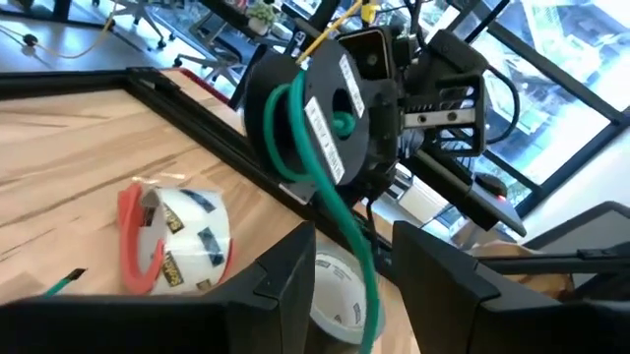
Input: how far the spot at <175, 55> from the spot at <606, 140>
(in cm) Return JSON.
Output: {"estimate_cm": 387}
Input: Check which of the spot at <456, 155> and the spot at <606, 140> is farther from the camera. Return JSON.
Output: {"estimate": "spot at <606, 140>"}
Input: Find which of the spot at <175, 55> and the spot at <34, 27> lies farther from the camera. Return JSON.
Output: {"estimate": "spot at <175, 55>"}
